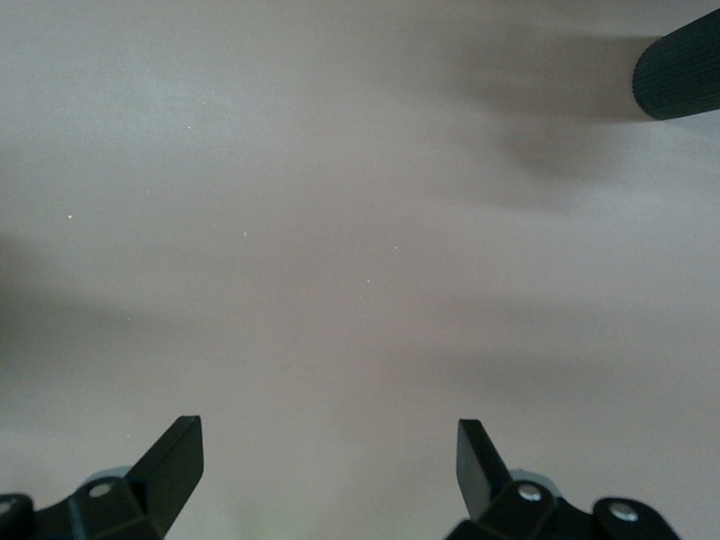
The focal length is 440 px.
Question: What's the depth to the spot at pixel (x=549, y=171)?
(a) 219.6 centimeters
(b) 108.9 centimeters
(c) 54.1 centimeters
Answer: c

Question: What's the depth to the spot at pixel (x=126, y=350)?
(a) 58.0 centimeters
(b) 150.9 centimeters
(c) 93.5 centimeters
(d) 35.9 centimeters
Answer: a

Question: What's the depth to the spot at pixel (x=660, y=198)?
(a) 54.8 centimeters
(b) 26.4 centimeters
(c) 12.8 centimeters
(d) 6.2 centimeters
Answer: a

Question: What's the depth to the spot at pixel (x=344, y=191)?
(a) 36.8 centimeters
(b) 80.2 centimeters
(c) 54.3 centimeters
Answer: c

